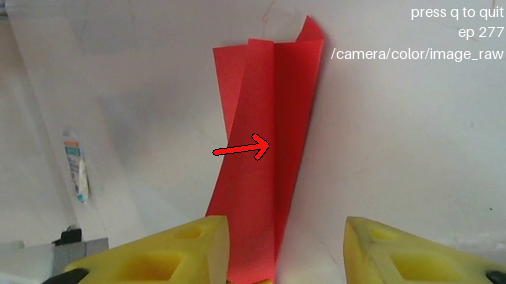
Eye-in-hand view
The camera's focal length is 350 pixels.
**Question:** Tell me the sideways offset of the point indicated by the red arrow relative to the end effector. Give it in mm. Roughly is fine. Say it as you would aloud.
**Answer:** ten millimetres left

